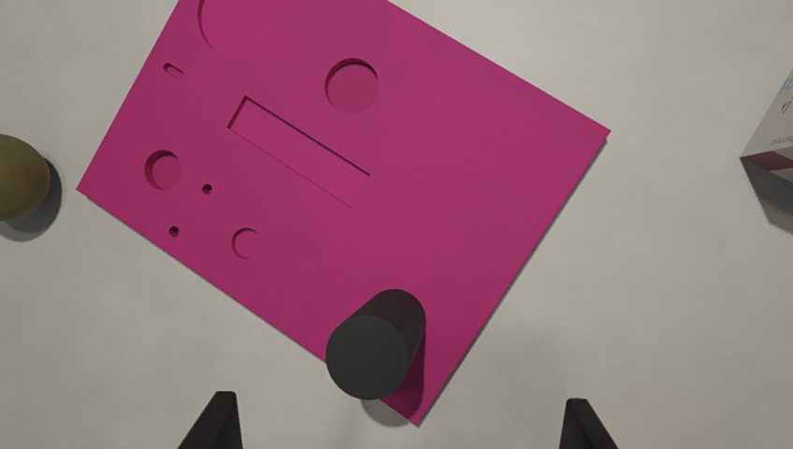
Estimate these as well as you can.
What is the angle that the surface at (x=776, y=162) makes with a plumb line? 0°
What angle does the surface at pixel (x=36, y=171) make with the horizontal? 87°
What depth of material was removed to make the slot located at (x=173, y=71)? 0.3 cm
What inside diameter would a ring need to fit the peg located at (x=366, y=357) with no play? 2.9 cm
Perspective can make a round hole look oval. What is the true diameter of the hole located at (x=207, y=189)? 0.5 cm
